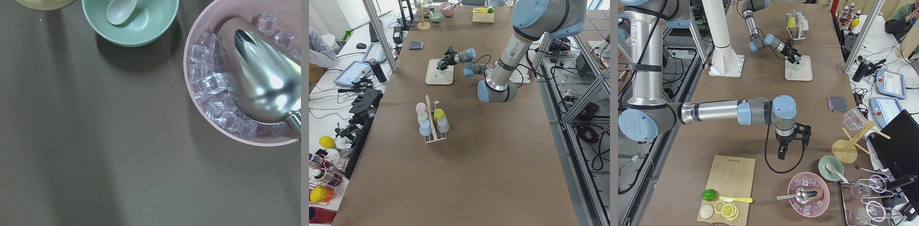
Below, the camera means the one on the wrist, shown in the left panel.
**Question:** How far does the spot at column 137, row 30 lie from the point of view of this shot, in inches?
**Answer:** About 15.9 inches.

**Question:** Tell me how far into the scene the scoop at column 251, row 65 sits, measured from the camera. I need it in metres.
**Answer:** Depth: 0.319 metres.

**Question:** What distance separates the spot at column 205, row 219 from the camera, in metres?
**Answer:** The camera is 0.381 metres from the spot at column 205, row 219.

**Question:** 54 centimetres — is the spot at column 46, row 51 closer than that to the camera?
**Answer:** yes

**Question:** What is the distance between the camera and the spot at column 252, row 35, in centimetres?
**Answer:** I'd say 33.0 centimetres.

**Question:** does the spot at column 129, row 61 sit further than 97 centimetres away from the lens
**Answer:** no

